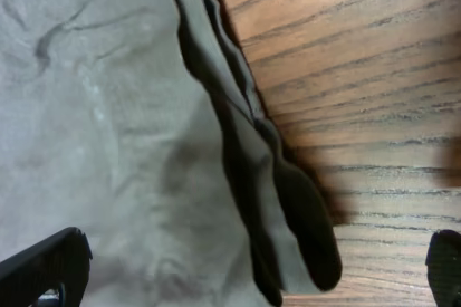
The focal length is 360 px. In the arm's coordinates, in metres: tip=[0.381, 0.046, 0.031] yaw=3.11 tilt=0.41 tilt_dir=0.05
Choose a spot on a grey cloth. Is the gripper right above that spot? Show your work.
Grey cloth: pixel (88, 124)
Where the gripper would land: (300, 172)
Error right in the picture: about -0.100 m
Error up in the picture: about -0.003 m
Picture right, in the arm's axes = (cos(yaw), sin(yaw)) = (cos(3.11), sin(3.11)) = (-1.000, 0.032)
Picture up, in the arm's axes = (-sin(yaw), cos(yaw)) = (-0.032, -1.000)
Move = error right * picture right + error up * picture up = -0.100 * (-1.000, 0.032) + (-0.003) * (-0.032, -1.000) = (0.100, 0.000) m
Goal = tip + move = (0.381, 0.046) + (0.100, 0.000) = (0.481, 0.046) m
Length of the move = sqrt(0.100^2 + 0.000^2) = 0.100 m
Lined up (within 0.02 m)? 0.100 >= 0.02, so no
